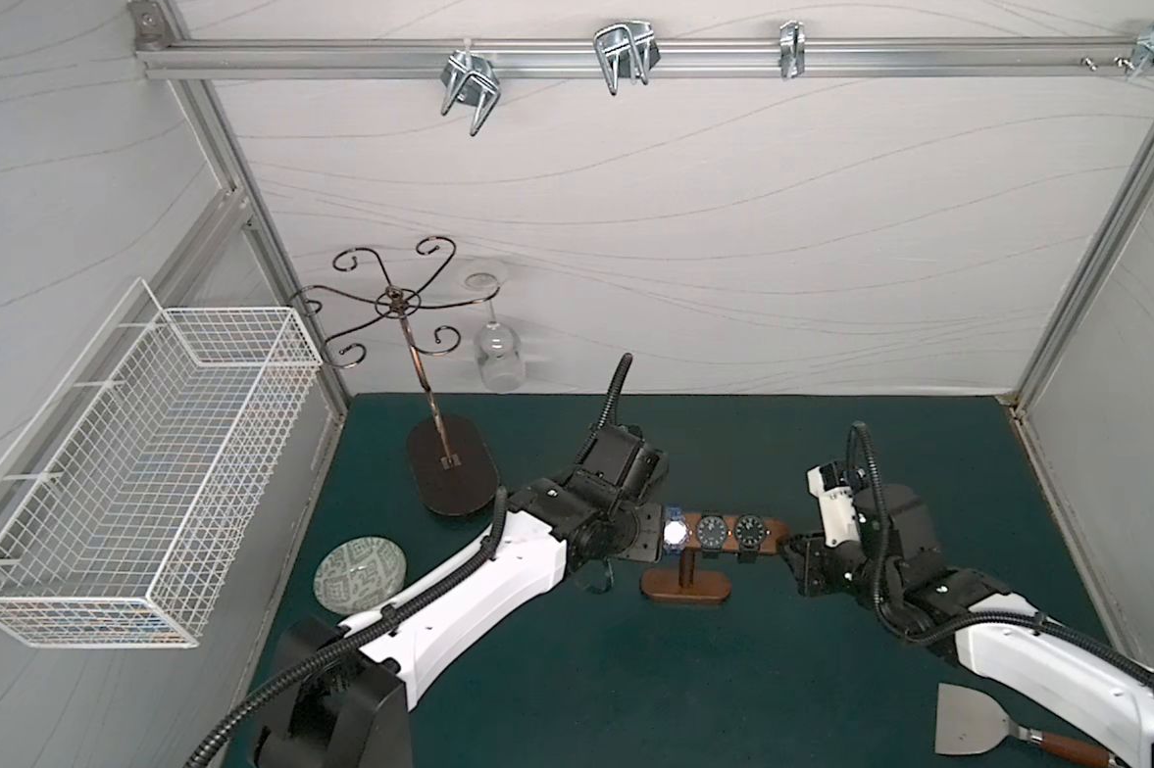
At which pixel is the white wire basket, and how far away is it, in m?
(128, 502), 0.702 m
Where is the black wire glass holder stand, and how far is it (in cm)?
(446, 451), 111.3 cm
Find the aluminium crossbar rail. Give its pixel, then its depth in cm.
(182, 38), 81.1 cm
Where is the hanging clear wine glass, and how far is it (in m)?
(498, 347), 0.992 m
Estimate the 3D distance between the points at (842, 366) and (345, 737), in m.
0.973
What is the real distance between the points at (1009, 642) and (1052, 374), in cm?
79.2
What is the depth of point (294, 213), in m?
1.001
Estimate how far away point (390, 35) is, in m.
0.815
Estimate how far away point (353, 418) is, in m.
1.231
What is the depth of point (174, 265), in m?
0.823
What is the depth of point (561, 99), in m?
0.866
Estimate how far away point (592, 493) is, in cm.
66.9
